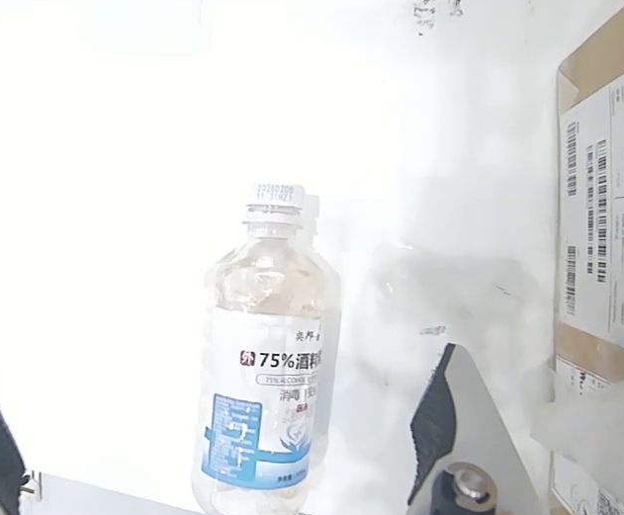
- Euclidean distance the spot at (x=353, y=147) to the white table near (x=85, y=46): 17.8 cm
- the spot at (x=539, y=303) z distance from camera: 27.5 cm
- lens-to-white table near (x=85, y=46) distance: 29.0 cm
